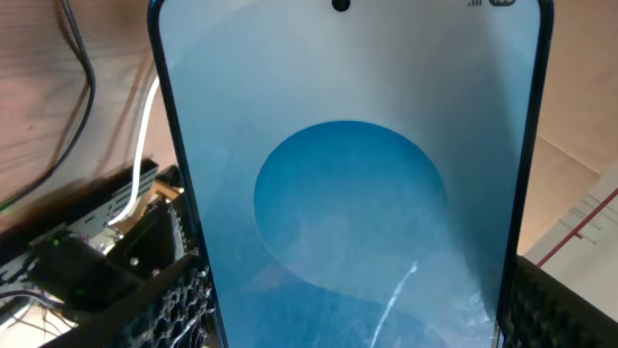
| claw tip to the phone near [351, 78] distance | 0.05 m |
